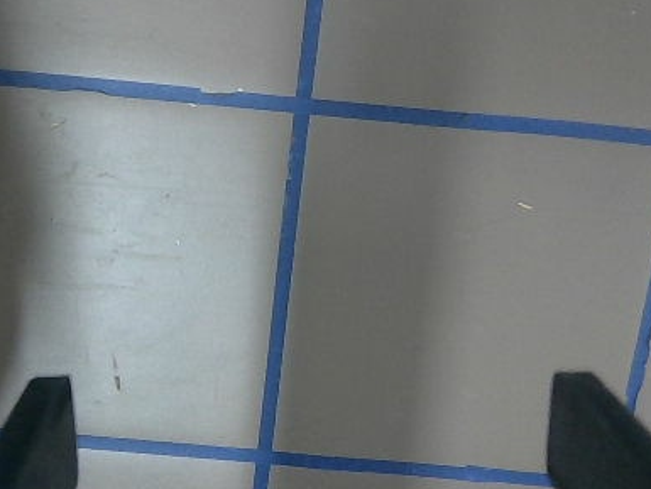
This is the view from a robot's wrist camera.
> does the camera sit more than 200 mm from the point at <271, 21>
yes
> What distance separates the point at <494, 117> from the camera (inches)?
19.2
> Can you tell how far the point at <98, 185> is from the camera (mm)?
478
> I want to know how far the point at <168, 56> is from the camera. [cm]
46.2
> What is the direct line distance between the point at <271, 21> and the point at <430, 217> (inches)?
6.1
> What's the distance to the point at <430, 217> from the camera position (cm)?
50.2
